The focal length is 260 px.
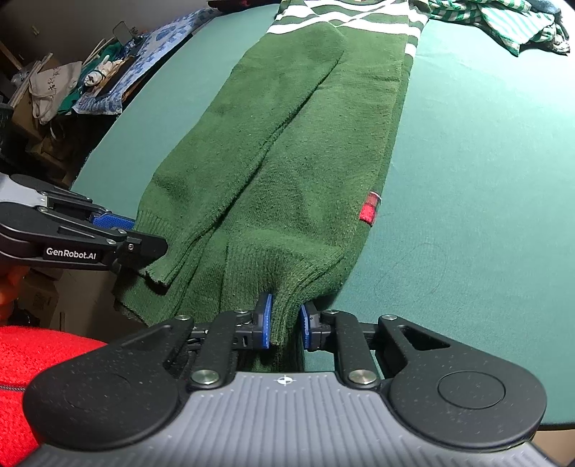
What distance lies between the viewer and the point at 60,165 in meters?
0.95

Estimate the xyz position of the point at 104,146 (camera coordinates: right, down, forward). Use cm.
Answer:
(-29.8, -14.3, 34.9)

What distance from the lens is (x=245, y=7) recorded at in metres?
0.43

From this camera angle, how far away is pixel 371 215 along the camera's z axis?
0.17 m

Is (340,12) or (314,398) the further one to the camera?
(340,12)

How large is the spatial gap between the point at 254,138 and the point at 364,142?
0.09m

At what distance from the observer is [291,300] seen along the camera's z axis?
0.13 meters

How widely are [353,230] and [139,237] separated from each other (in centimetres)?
14.8

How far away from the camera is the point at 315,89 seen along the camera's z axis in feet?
0.74

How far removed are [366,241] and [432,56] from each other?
0.25 meters

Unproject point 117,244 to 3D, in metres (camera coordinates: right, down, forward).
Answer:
(-0.112, 0.008, 0.152)

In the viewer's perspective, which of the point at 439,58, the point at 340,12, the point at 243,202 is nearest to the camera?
the point at 243,202

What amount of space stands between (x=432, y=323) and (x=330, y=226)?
91 mm

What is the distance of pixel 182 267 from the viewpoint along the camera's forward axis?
188 mm

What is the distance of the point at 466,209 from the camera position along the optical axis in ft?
0.53

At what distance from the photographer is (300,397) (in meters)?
0.05

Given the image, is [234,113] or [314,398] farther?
[234,113]

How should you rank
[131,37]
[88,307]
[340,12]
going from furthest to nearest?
1. [88,307]
2. [131,37]
3. [340,12]

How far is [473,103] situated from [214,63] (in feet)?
1.17

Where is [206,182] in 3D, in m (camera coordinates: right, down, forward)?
(-0.066, -0.042, 0.213)

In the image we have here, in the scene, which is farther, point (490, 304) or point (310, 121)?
point (310, 121)

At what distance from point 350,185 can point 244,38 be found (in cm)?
36.1

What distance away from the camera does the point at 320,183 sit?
0.19 meters
